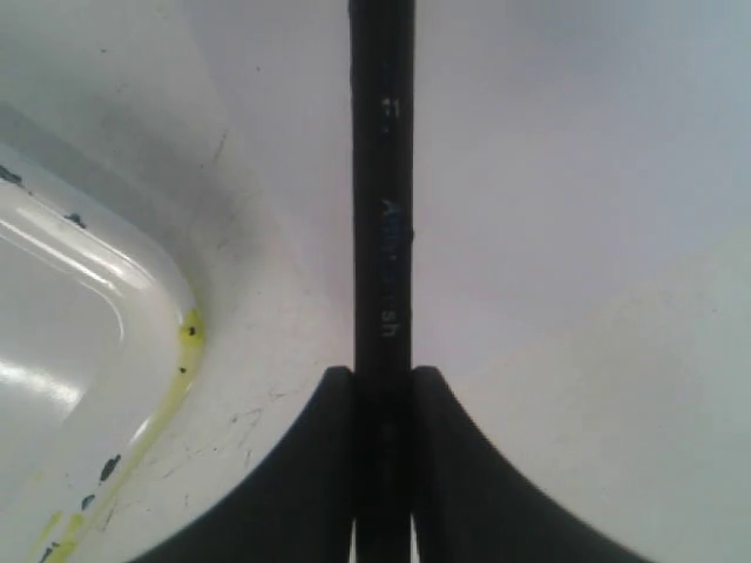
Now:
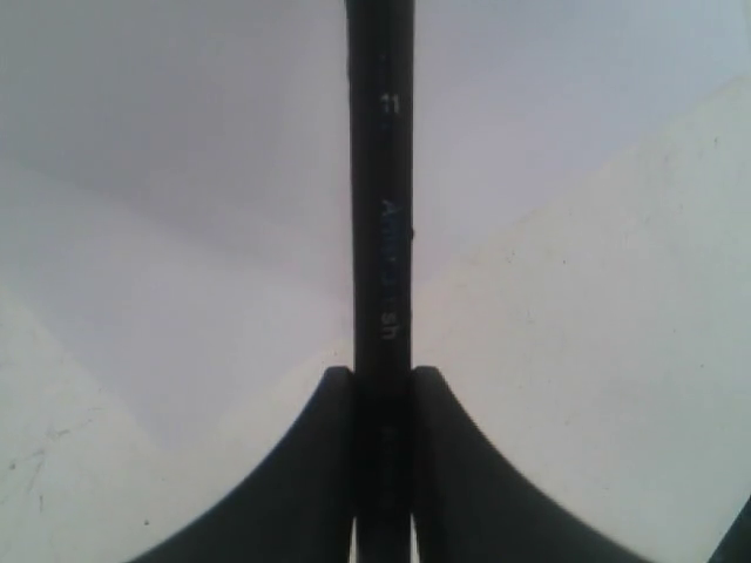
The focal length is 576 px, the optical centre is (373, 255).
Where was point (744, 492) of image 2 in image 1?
out of view
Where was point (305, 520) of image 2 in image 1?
on the gripper
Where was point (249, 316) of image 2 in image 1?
[441, 317]
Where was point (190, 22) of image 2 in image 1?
[446, 66]
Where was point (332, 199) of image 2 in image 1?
[526, 225]
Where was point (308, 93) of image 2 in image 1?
[523, 132]
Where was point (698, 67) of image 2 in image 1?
out of view
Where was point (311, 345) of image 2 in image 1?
[486, 352]
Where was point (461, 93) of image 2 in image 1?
[645, 147]
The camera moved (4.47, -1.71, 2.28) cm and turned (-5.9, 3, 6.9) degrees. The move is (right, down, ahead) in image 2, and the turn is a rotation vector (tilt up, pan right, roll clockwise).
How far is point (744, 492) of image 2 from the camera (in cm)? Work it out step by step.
Match in image 1: out of view, so can't triangulate
Depth by eye ≈ 25.1 cm
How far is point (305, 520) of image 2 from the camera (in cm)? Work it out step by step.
Match in image 1: it moves with the camera, so can't triangulate
Depth by eye ≈ 6.8 cm
